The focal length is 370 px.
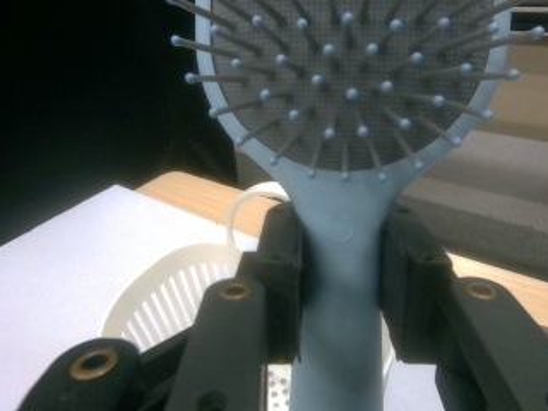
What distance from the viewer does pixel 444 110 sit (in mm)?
76

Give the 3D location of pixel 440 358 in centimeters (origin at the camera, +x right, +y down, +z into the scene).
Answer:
(3.4, 3.1, 7.3)

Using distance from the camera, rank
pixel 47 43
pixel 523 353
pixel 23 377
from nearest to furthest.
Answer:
pixel 523 353, pixel 23 377, pixel 47 43

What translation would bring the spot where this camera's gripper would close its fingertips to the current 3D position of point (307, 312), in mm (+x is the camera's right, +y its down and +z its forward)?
(-10, 20, -18)

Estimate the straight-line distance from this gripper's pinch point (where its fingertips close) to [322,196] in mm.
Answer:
27

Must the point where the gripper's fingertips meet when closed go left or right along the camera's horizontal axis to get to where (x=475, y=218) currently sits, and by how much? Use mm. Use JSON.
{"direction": "right", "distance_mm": 826}

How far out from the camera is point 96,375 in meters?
0.057

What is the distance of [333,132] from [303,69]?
15mm

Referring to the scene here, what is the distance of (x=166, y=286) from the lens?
10.39 inches

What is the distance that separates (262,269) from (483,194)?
71.93 inches

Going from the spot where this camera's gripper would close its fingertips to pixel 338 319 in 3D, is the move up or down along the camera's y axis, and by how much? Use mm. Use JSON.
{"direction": "down", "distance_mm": 21}

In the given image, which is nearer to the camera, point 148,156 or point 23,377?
point 23,377

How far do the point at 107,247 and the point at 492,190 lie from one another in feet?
5.588

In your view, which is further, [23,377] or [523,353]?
[23,377]

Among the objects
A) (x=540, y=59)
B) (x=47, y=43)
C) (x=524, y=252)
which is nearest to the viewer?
(x=47, y=43)

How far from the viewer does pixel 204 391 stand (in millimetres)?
49

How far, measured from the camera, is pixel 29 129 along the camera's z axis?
106.1 centimetres

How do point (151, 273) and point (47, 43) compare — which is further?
point (47, 43)

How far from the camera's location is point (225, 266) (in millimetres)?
270

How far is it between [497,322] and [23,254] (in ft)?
1.688

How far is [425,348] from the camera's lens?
7.6 cm

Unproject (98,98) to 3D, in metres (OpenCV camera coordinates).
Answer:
(-0.539, -0.331, 1.193)

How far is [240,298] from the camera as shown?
0.226 feet

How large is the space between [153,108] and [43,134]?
1.250 ft

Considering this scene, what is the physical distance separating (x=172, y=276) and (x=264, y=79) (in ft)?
0.692

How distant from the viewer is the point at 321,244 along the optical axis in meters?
0.089

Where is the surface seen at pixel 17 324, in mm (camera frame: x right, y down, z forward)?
(-236, 110, 363)
